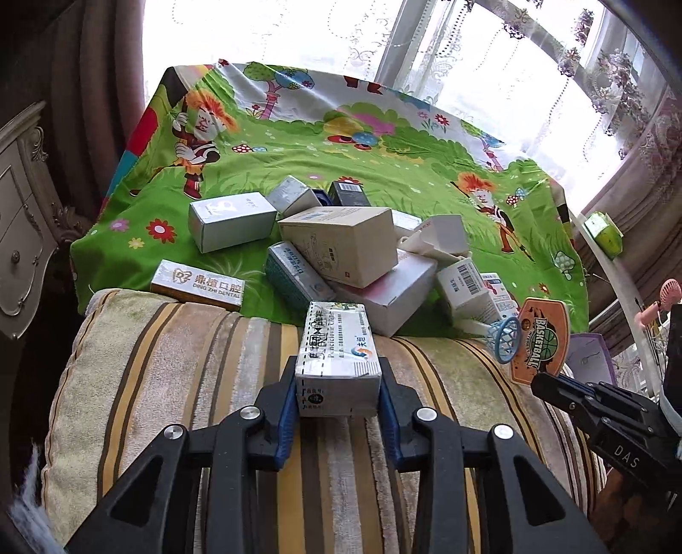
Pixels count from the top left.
How far is it from the small white medicine box seen at (337, 354) over to the striped cushion seen at (179, 350)?
A: 4.8 cm B: 9.0 cm
Answer:
B
Say which is more distant from the camera: the small white medicine box seen at (337, 354) or the green cartoon cloth seen at (384, 162).
A: the green cartoon cloth B: the small white medicine box
Answer:
A
Compute the depth of the silver dental box seen at (198, 283) in camera coordinates.
A: 19.4 cm B: 9.0 cm
Answer:
A
Tell me the distance from the viewpoint to the striped cushion seen at (179, 350).
A: 23.7 cm B: 12.6 cm
Answer:
B
How far into the scene is the spot at (147, 196), counting from the camera?
A: 13.9 cm B: 22.7 cm C: 8.5 cm
Answer:
B
Range to the spot at (196, 148)?
A: 11.9 cm B: 32.8 cm C: 19.8 cm D: 54.5 cm
Answer:
B
i need the depth for the spot at (322, 350)
A: 11.2 cm B: 15.7 cm C: 8.0 cm
Answer:
A
Which is the more distant of the spot at (177, 153) and the spot at (382, 96)?
A: the spot at (177, 153) B: the spot at (382, 96)
Answer:
B
